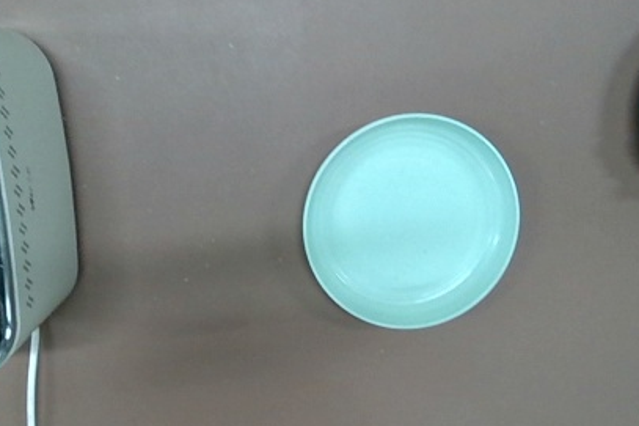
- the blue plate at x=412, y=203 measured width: 0.199 m
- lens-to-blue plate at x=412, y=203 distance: 0.568 m
